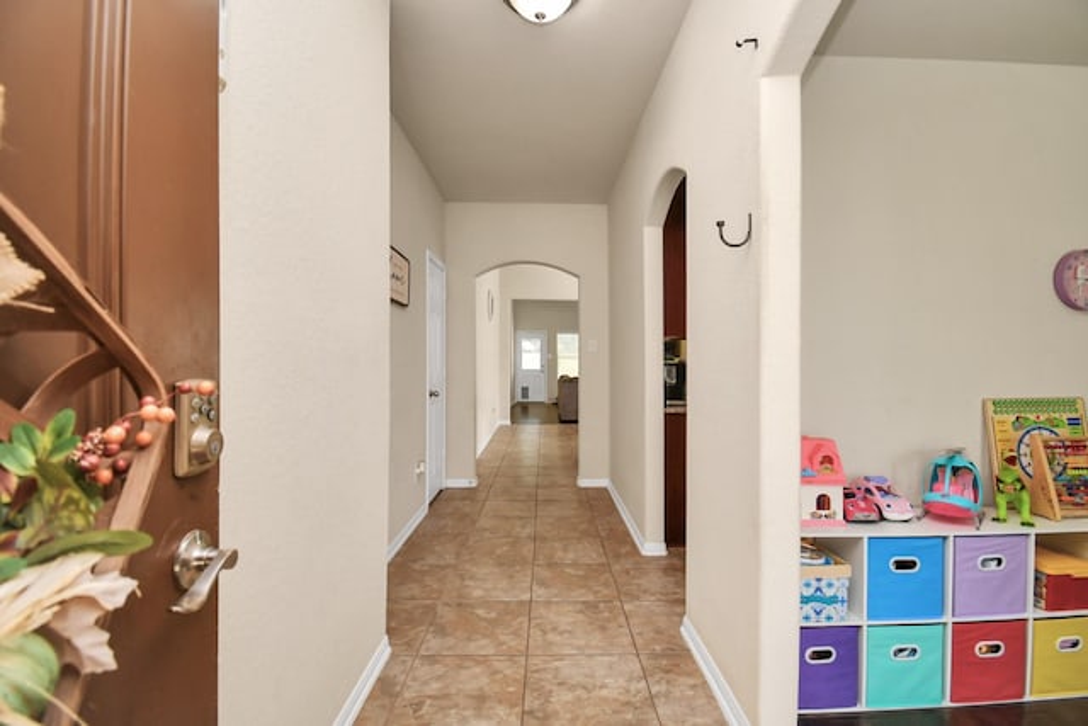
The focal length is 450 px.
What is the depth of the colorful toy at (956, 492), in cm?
175.3
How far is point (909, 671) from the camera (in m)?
1.629
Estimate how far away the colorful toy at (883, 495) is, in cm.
172.5
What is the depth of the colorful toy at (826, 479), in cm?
167.2
